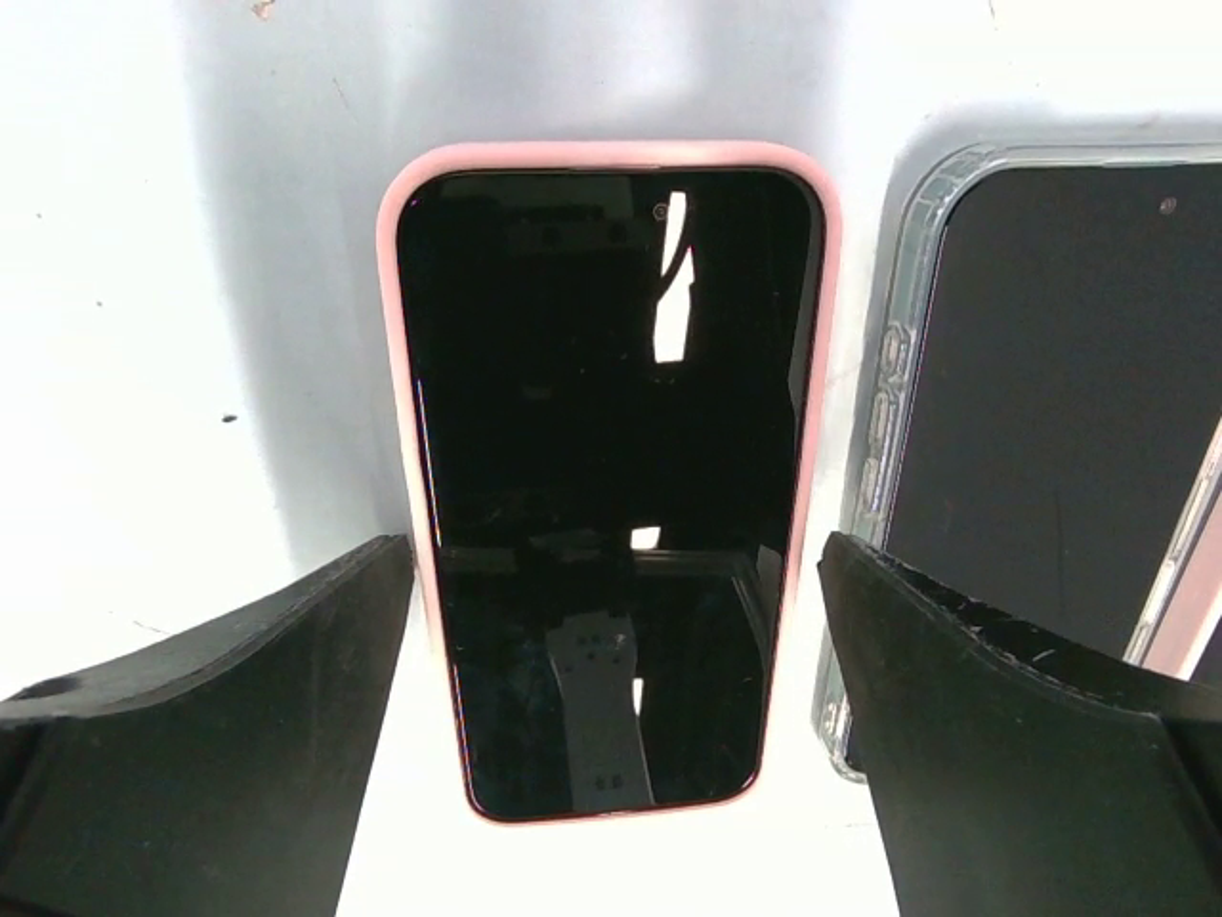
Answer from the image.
Am I right that the phone at pixel (608, 325) is wider than 10 cm? Yes or no?
no
Please report the distance between the lens and the phone at pixel (608, 325). Answer in cm. A rough figure will do.
13
